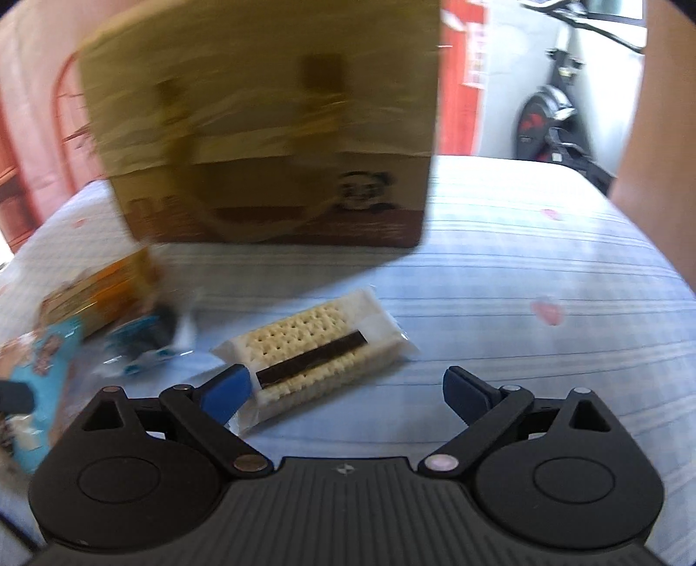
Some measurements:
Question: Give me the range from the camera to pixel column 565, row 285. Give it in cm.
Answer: 22.2cm.

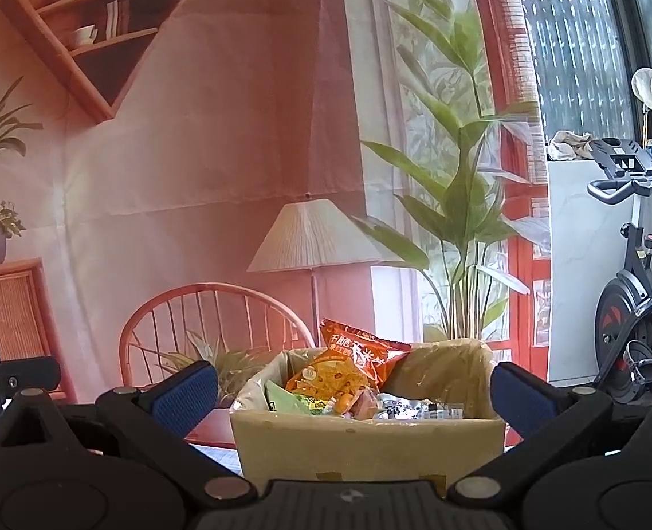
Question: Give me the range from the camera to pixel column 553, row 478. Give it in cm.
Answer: 5.4cm.

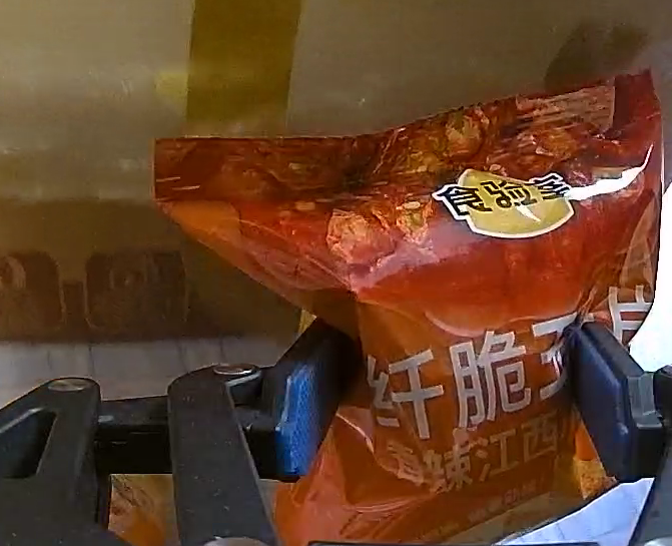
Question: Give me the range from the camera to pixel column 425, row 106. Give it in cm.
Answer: 21.6cm.

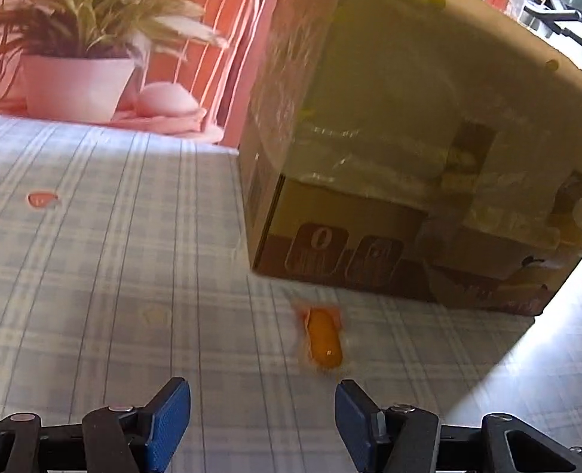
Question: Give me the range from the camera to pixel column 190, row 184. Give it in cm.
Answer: 39.5cm.

